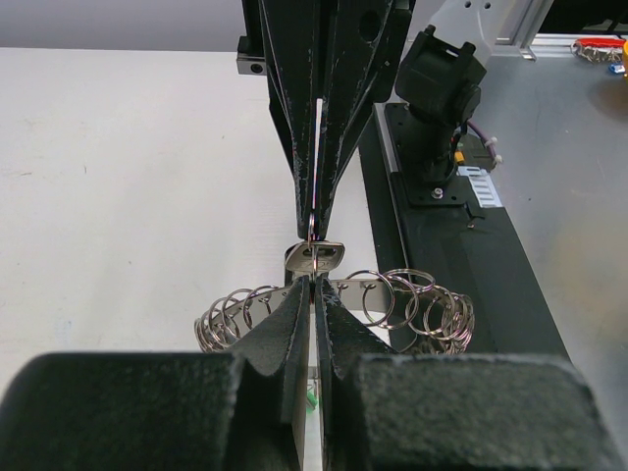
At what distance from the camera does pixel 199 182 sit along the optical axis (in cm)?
46.9

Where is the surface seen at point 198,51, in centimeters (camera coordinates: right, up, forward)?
(-21.4, 34.6, 69.6)

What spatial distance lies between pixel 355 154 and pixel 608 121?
1.319 feet

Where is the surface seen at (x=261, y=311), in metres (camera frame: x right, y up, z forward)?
(-0.027, -0.035, 0.191)

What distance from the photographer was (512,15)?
0.655 m

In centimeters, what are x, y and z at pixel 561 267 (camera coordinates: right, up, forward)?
(27.0, -2.8, 41.8)

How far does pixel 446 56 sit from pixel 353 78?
11.94 inches

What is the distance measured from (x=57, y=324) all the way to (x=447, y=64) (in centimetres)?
45.4

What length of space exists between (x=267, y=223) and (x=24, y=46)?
0.609 meters

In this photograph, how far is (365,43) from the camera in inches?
5.37

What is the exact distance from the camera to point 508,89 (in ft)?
2.021

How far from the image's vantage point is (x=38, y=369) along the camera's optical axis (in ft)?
0.108

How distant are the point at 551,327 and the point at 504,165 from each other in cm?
23.3

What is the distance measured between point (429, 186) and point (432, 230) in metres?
0.064

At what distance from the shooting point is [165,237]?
0.417 metres

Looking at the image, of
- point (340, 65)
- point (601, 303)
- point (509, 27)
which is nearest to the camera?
point (340, 65)

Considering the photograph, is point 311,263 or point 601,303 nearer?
point 311,263

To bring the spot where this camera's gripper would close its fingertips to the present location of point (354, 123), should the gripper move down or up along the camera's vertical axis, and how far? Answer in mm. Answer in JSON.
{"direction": "up", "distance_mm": 74}

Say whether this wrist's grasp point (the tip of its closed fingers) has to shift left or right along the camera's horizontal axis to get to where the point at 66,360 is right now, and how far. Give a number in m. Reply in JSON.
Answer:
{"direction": "left", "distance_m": 0.021}

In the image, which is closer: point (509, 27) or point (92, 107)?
point (92, 107)

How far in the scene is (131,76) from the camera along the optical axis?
1.959 ft

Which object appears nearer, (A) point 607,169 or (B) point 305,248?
(B) point 305,248

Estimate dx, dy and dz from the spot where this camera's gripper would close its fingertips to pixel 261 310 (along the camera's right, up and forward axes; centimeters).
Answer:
(-2.5, -1.7, 4.2)

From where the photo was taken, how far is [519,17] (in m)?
0.656

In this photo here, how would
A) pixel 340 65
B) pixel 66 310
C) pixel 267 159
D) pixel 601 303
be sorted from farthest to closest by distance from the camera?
pixel 267 159 → pixel 601 303 → pixel 66 310 → pixel 340 65

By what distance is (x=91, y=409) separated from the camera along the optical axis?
0.101ft

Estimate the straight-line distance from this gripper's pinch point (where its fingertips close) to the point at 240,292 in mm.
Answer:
239
